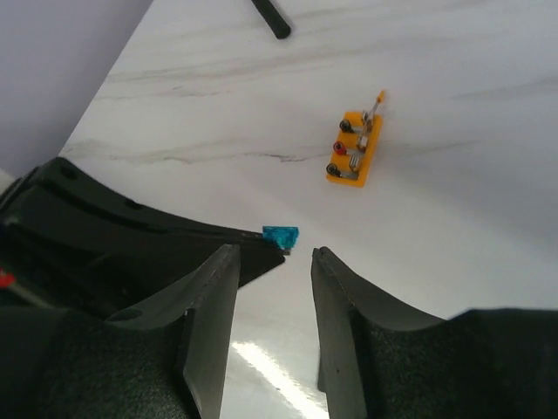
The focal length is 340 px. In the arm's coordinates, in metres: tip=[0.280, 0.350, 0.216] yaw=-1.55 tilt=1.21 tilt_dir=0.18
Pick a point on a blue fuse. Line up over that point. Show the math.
Blue fuse: pixel (283, 236)
Going straight down, the gripper lands at: (360, 287)
Error right in the image ≈ -0.005 m
Error up in the image ≈ 0.014 m
Image right, in the arm's axes = (cos(yaw), sin(yaw)) = (cos(-1.55), sin(-1.55)) = (0.021, -1.000)
Image up, in the arm's axes = (-sin(yaw), cos(yaw)) = (1.000, 0.021)
Move = error right · image right + error up · image up = -0.005 · (0.021, -1.000) + 0.014 · (1.000, 0.021) = (0.014, 0.005) m
Target = tip + move = (0.280, 0.350) + (0.014, 0.005) = (0.294, 0.355) m
Length of the move = √(0.014² + 0.005²) = 0.015 m
Lined up already (within 0.02 m)? 0.015 < 0.02, so yes
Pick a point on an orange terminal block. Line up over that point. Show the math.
Orange terminal block: pixel (355, 144)
Going straight down, the gripper lands at: (360, 287)
Error right in the image ≈ 0.008 m
Error up in the image ≈ 0.140 m
Image right, in the arm's axes = (cos(yaw), sin(yaw)) = (cos(-1.55), sin(-1.55)) = (0.021, -1.000)
Image up, in the arm's axes = (-sin(yaw), cos(yaw)) = (1.000, 0.021)
Move = error right · image right + error up · image up = 0.008 · (0.021, -1.000) + 0.140 · (1.000, 0.021) = (0.140, -0.005) m
Target = tip + move = (0.280, 0.350) + (0.140, -0.005) = (0.420, 0.345) m
Length of the move = √(0.140² + (-0.005)²) = 0.140 m
Lined up already (within 0.02 m)? 0.140 ≥ 0.02, so no
